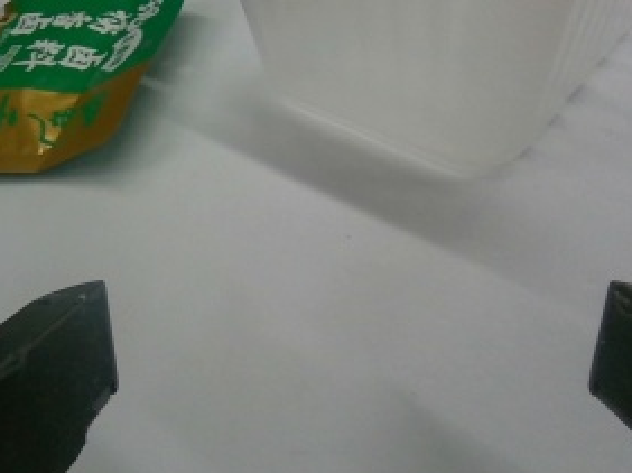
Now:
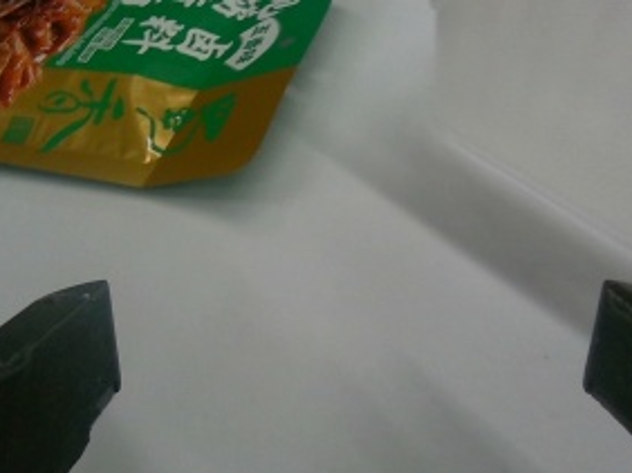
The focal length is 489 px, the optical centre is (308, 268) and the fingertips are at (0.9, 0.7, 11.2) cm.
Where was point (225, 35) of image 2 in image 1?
[101, 48]
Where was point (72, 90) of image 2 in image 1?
out of view
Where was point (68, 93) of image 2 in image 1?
out of view
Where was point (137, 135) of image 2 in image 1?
[30, 134]
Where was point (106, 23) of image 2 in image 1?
out of view
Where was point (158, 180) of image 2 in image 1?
[48, 164]
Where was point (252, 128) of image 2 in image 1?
[116, 110]
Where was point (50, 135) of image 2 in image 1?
out of view
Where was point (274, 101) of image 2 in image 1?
[131, 89]
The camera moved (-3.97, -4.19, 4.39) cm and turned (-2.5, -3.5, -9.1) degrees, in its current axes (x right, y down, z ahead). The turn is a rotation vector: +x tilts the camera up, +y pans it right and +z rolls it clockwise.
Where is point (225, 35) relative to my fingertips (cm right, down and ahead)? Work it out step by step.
In image 1: (101, 48)
Lens distortion: small
With the camera's turn undone = (101, 48) rotated by (2.5, 3.5, 9.1) degrees = (170, -1)
Disparity in x = 170 - 225 = -55 px
Pixels from centre = 170 - 308 = -138 px
Depth = (focal length * move right - pixels from centre * move ahead) / disparity = (489 * (-3.97) - (-138) * 4.39) / (-55) = (-1941.33 - (-605.82)) / (-55) = -1335.51 / (-55) = 24.3 cm
Right of the camera = (x - centre x) * depth / focal length = (225 - 308) * 24.3 / 489 = -4.1 cm
Down from the camera = (y - centre y) * depth / focal length = (35 - 268) * 24.3 / 489 = -11.6 cm
From the fingertips = (right, down, depth) - fingertips = (-4.1, -11.6, 24.3) - (0.9, 0.7, 11.2) = (-5.0, -12.3, 13.1) cm
Would closing now pinch that exact spot? no
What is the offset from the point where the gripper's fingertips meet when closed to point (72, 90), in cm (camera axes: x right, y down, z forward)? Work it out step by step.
In image 1: out of view, so can't triangulate
Depth ~ 22.0 cm
Right of the camera = (x - centre x) * depth / focal length = (72 - 308) * 22.0 / 489 = -10.6 cm
Down from the camera = (y - centre y) * depth / focal length = (90 - 268) * 22.0 / 489 = -8.0 cm
From the fingertips = (right, down, depth) - fingertips = (-10.6, -8.0, 22.0) - (0.9, 0.7, 11.2) = (-11.5, -8.7, 10.8) cm
Would closing now pinch that exact spot? no
